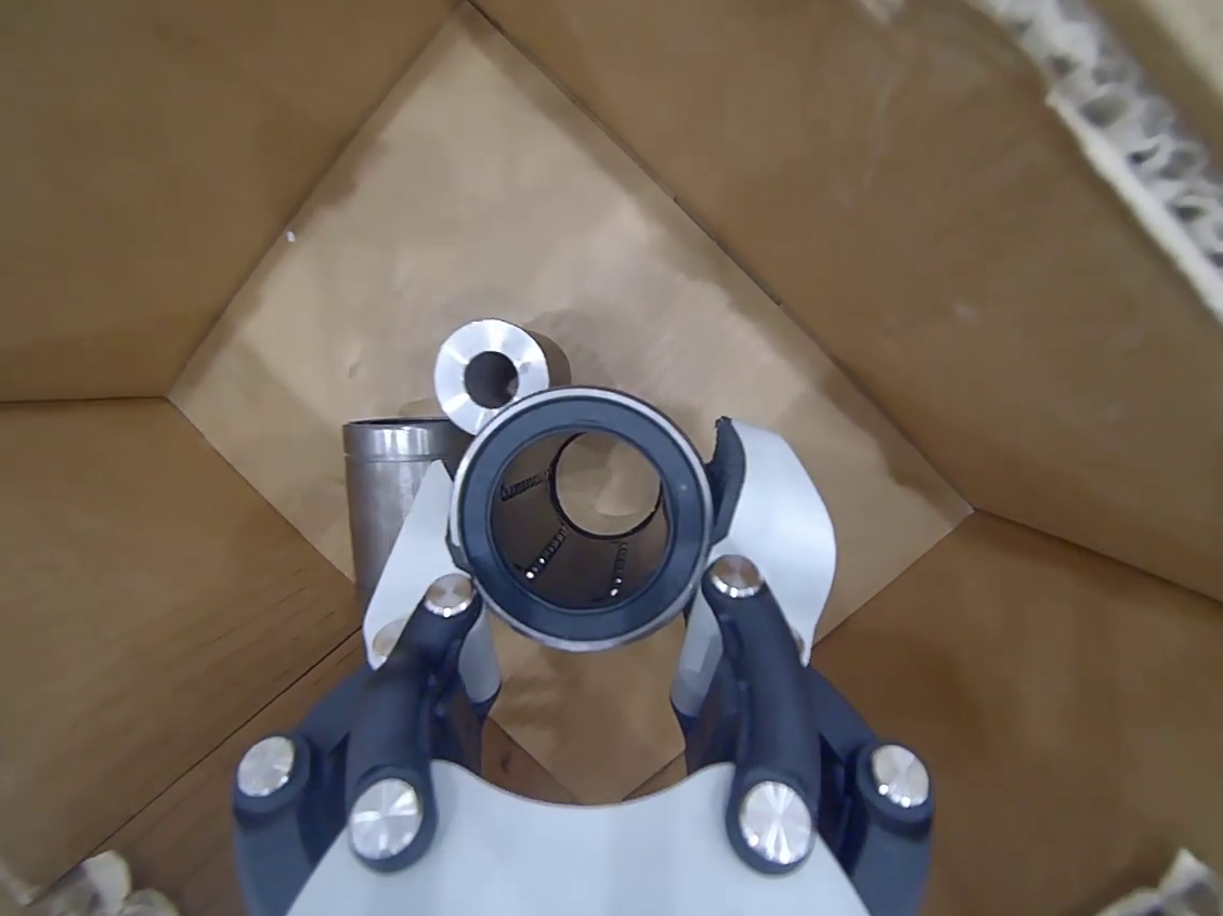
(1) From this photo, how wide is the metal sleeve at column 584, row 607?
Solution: 0.047m
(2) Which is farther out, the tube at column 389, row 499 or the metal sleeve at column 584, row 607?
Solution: the tube
